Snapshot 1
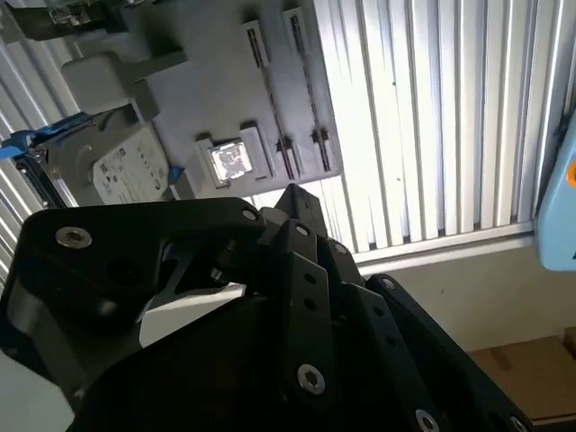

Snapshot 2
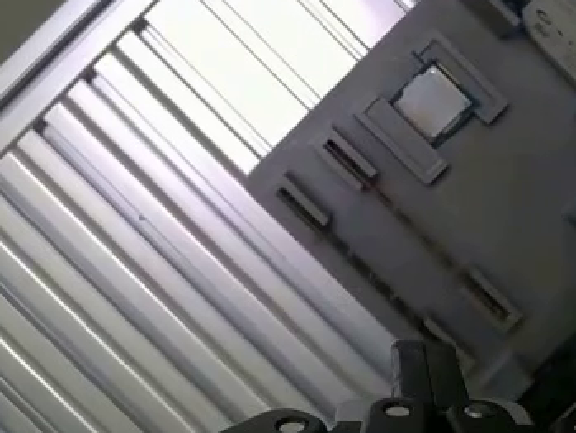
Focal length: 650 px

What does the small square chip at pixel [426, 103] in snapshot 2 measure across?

3.4 cm.

